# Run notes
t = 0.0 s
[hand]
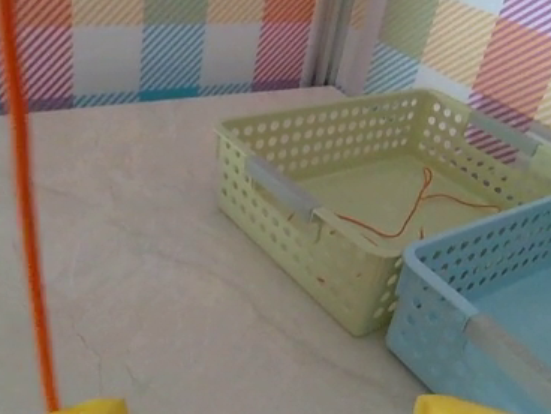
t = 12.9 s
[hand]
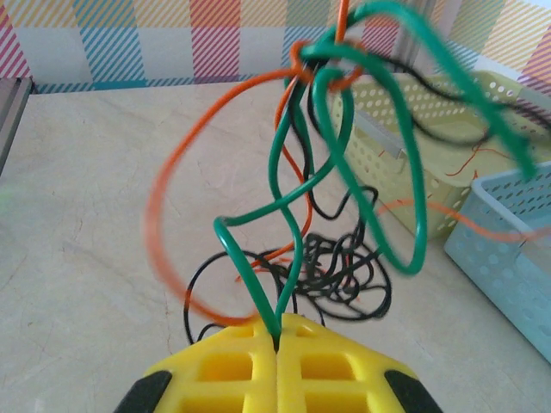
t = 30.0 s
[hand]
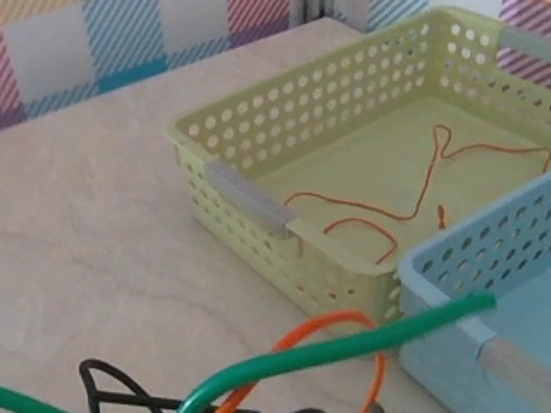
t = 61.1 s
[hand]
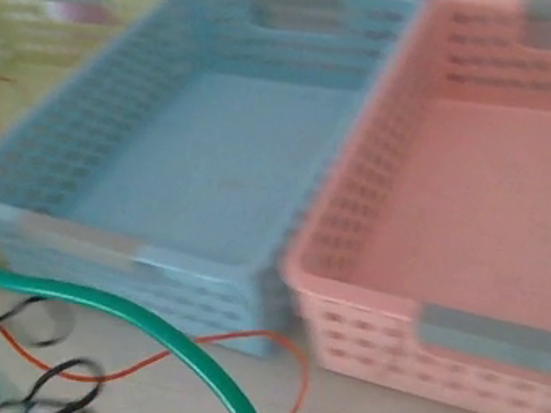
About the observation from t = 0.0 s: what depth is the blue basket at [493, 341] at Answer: ~32 cm
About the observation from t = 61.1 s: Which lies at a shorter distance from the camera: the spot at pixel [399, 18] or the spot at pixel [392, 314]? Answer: The spot at pixel [392, 314]
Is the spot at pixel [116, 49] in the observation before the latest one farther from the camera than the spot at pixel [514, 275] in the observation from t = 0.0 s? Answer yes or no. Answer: Yes
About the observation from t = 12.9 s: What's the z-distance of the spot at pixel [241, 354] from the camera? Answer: ~7 cm
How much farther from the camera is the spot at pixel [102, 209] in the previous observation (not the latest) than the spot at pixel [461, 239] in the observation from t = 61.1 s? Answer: 14 cm
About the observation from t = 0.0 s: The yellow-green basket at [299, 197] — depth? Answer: ~41 cm
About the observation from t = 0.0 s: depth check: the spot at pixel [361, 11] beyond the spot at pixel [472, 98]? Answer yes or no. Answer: Yes
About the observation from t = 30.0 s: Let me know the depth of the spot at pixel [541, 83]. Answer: ~57 cm
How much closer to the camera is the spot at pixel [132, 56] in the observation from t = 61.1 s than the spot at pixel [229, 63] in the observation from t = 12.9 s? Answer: 14 cm
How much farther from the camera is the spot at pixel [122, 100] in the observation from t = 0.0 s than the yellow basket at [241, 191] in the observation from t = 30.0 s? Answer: 35 cm
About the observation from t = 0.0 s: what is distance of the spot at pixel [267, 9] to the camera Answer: ~81 cm
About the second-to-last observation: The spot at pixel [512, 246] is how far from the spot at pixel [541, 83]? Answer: ~21 cm
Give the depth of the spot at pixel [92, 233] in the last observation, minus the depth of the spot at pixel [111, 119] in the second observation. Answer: -15 cm
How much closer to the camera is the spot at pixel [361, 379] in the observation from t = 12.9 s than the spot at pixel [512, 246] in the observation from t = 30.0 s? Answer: 36 cm
